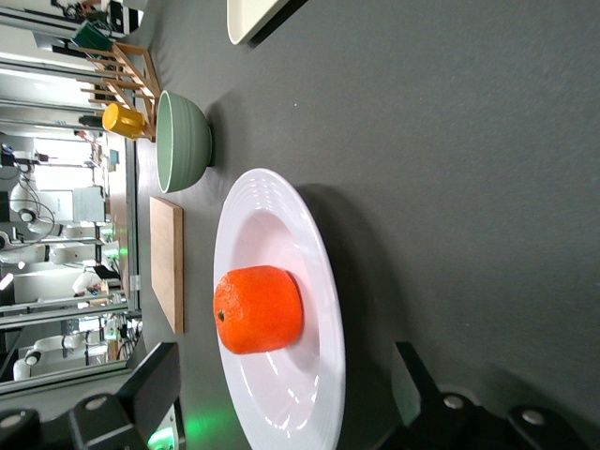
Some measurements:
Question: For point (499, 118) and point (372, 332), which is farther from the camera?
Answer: point (372, 332)

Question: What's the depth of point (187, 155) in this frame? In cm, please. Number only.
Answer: 44.1

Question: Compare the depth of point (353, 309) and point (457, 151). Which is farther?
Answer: point (353, 309)

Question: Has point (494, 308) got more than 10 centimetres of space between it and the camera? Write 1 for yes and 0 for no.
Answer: 1

